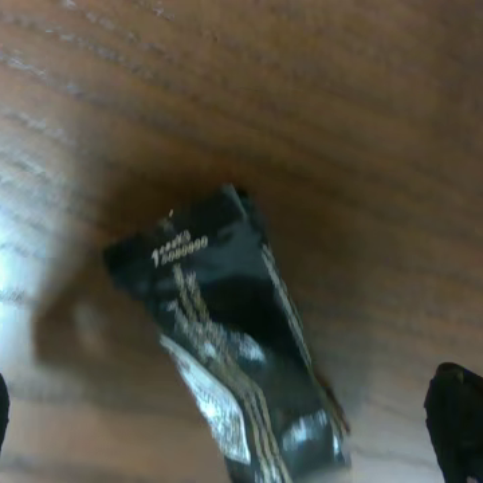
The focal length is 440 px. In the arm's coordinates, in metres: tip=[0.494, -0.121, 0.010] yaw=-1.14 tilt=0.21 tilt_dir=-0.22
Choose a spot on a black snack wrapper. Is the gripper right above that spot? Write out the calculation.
Black snack wrapper: pixel (195, 267)
Spot straight below the gripper: (211, 395)
Offset right in the image ≈ -0.004 m
Offset up in the image ≈ 0.030 m
Image right, in the arm's axes = (cos(yaw), sin(yaw)) = (cos(-1.14), sin(-1.14)) = (0.418, -0.909)
Image up, in the arm's axes = (-sin(yaw), cos(yaw)) = (0.909, 0.418)
Move = offset right × image right + offset up × image up = -0.004 × (0.418, -0.909) + 0.030 × (0.909, 0.418) = (0.026, 0.016) m
Goal = tip + move = (0.494, -0.121) + (0.026, 0.016) = (0.520, -0.105) m
Length of the move = √(0.026² + 0.016²) = 0.031 m
Lined up (within 0.02 m)? 0.031 ≥ 0.02, so no
